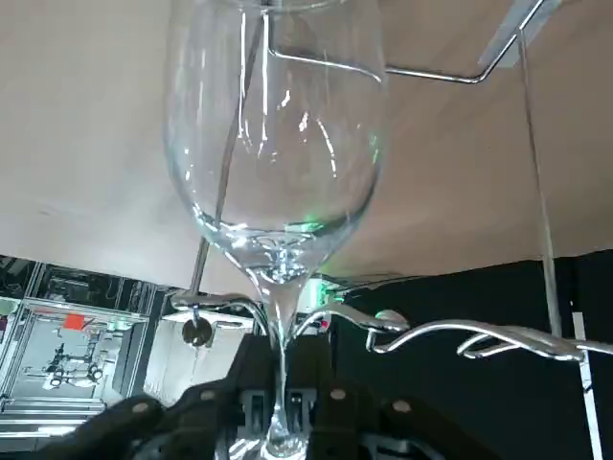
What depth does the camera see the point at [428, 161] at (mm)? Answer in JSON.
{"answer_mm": 479}
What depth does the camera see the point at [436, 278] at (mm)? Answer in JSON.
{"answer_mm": 1157}
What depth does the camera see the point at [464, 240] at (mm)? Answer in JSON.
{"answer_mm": 739}
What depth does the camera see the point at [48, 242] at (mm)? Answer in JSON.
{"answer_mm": 1058}
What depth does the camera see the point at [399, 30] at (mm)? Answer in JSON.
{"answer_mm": 299}
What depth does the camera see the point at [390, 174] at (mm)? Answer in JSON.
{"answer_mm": 521}
